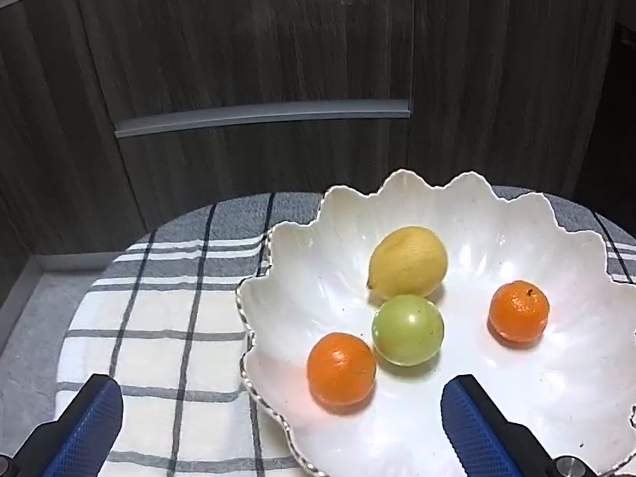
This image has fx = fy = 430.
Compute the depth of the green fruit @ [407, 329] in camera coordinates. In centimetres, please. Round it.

Estimated at 26 centimetres.

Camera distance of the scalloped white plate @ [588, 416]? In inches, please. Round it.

I'd say 9 inches.

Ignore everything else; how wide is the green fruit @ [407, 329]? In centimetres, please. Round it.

Just about 5 centimetres.

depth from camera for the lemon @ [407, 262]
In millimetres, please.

Roughly 302 millimetres.

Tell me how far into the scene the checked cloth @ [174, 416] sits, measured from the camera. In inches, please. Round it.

Close to 11 inches.

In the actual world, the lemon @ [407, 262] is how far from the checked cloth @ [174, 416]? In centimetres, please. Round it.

Approximately 20 centimetres.

